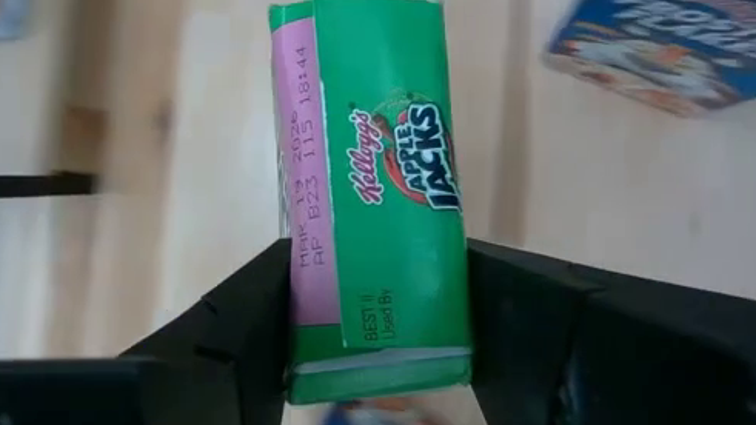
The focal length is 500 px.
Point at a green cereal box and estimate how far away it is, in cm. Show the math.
Location: (385, 170)
Endpoints: (285, 200), (459, 192)
Size in pixels = √((459 − 285)² + (200 − 192)²) = 174 px
True size ≈ 3.1 cm
Depth = focal length × true size ÷ size in pixels = 500 × 3.1 ÷ 174 = 8.9 cm
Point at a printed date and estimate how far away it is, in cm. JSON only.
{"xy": [311, 170], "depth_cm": 8.8}
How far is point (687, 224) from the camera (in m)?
0.227
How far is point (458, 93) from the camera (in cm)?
24.9
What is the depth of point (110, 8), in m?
0.291
